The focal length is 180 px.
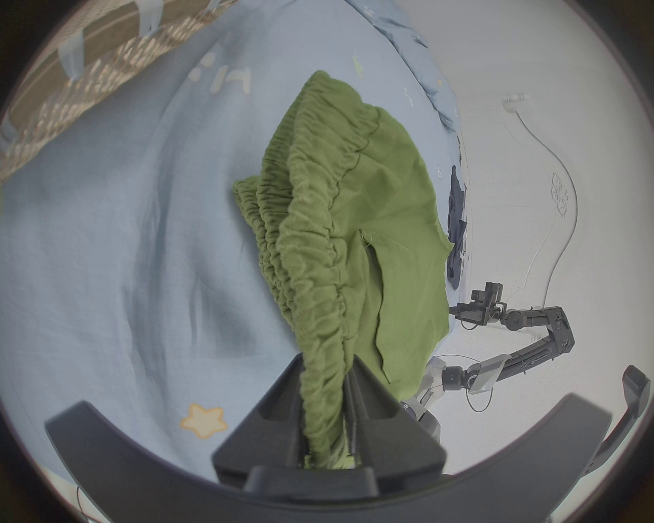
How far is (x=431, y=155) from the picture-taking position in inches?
14.74

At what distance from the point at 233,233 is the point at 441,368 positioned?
690 millimetres

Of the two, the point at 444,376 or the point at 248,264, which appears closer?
the point at 248,264

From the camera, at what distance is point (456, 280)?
0.55 m

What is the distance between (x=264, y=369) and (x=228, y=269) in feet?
0.26

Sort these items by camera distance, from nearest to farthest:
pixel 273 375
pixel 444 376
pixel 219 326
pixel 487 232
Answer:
pixel 219 326 < pixel 273 375 < pixel 444 376 < pixel 487 232

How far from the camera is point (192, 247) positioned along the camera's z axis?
84 millimetres

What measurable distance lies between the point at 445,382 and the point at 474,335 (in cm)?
43.1

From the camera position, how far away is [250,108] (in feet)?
0.31

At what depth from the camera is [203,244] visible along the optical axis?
3.49 inches

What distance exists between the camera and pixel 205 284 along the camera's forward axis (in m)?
0.09

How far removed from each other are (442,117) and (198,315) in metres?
0.94

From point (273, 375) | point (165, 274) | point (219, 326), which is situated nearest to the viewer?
point (165, 274)

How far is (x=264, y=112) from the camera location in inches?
3.99

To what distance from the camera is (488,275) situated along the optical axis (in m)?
0.69

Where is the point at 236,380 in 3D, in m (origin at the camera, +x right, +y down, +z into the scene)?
(-0.064, 0.085, 0.104)

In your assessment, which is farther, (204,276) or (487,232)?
(487,232)

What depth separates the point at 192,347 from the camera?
3.34 inches

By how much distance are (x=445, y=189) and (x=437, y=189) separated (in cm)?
11.3

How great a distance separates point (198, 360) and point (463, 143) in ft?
4.56

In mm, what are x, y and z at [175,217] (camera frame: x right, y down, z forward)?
(-82, -24, 76)

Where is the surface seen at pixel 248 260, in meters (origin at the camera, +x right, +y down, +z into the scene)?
(-0.050, -0.001, 0.108)

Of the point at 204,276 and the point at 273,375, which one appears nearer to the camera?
the point at 204,276
